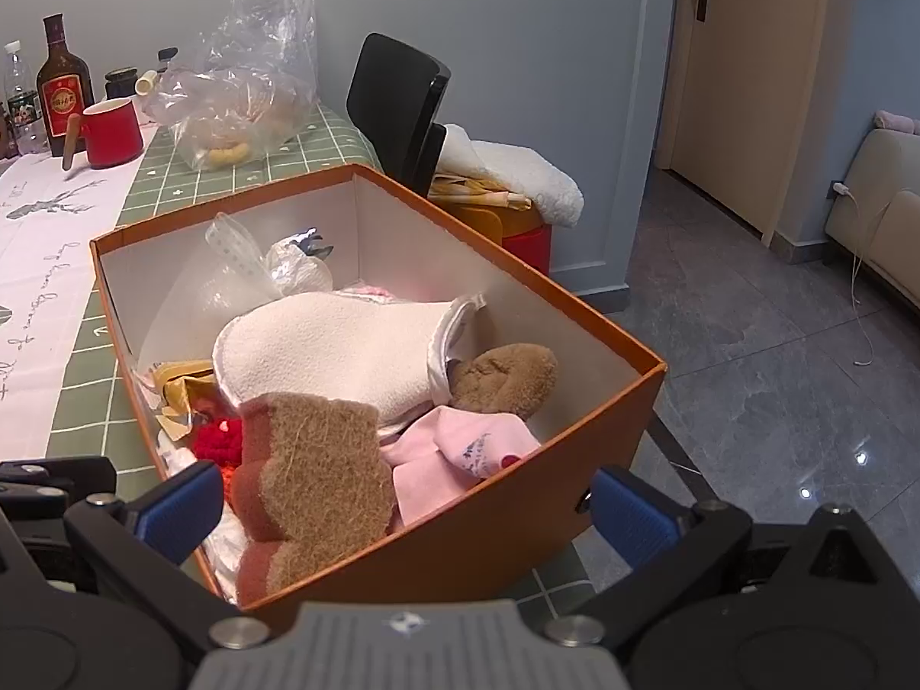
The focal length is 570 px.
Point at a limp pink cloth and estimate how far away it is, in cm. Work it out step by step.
Location: (445, 453)
Edges: (394, 483), (510, 414)
Apparent span = √((510 - 394)² + (483 - 414)²) = 135 px
Actual span ≈ 6.5 cm
Distance = focal length · actual span / apparent span = 570 · 6.5 / 135 = 27.4 cm
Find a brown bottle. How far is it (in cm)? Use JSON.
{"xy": [64, 81], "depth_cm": 76.9}
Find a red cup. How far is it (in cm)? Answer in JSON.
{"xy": [110, 133], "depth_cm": 74.2}
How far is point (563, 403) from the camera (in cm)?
30.4
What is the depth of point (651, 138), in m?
1.397
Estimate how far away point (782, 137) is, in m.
1.898
